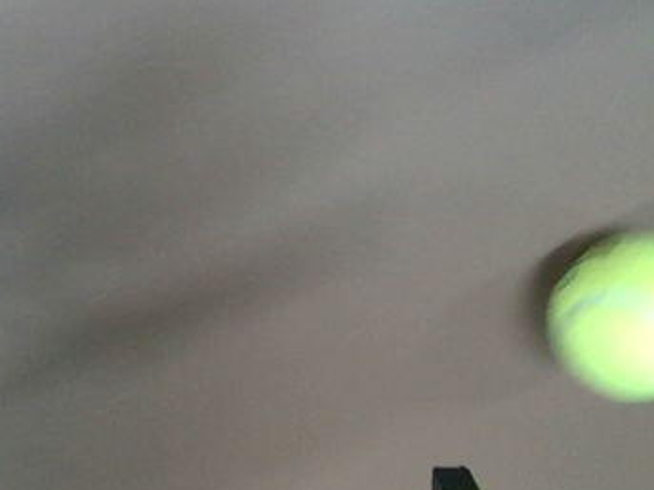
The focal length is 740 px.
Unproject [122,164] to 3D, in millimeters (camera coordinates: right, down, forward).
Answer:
(-86, -34, 305)

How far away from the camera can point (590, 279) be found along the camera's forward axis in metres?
0.322

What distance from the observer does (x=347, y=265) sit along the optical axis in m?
0.340

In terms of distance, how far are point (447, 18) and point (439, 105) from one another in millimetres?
36

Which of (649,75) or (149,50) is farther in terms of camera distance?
(649,75)

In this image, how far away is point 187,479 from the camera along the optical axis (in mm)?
377

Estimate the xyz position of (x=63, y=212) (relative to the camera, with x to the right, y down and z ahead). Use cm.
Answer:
(-11.4, -1.4, 31.0)

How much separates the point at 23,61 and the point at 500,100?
0.648ft

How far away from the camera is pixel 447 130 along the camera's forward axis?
32.0cm

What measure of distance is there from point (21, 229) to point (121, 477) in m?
0.141

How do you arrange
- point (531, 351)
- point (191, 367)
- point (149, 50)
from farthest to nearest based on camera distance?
1. point (531, 351)
2. point (191, 367)
3. point (149, 50)

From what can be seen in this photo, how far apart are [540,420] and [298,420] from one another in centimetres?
12.6

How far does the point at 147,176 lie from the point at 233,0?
8.1cm

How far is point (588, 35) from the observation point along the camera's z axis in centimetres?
31.2

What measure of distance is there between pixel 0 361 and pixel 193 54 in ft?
0.556

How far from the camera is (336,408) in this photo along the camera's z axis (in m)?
0.372

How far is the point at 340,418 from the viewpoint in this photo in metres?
0.375

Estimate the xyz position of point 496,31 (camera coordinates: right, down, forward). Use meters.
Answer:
(0.069, -0.088, 0.306)

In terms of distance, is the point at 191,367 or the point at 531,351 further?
the point at 531,351

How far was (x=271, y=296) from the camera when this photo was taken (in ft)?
1.117

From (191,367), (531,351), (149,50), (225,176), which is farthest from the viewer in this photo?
(531,351)

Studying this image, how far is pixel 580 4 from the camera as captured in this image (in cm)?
30.6

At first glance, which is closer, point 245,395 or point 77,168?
point 77,168
